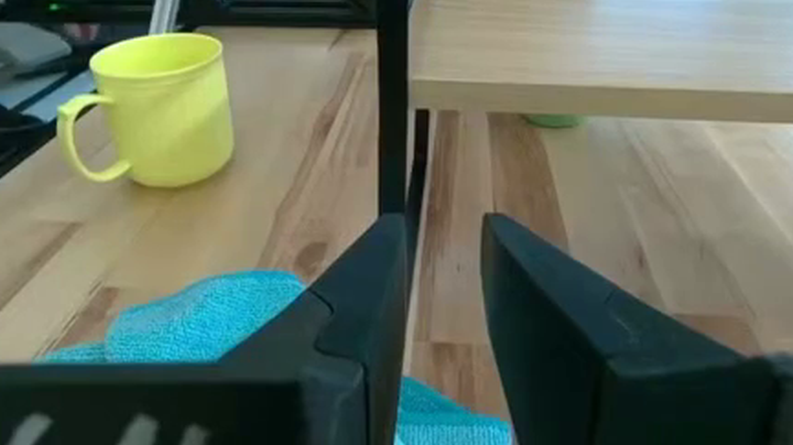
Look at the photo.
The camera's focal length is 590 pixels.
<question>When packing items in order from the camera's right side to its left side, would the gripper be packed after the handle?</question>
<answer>no</answer>
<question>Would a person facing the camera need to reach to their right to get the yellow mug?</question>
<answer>yes</answer>
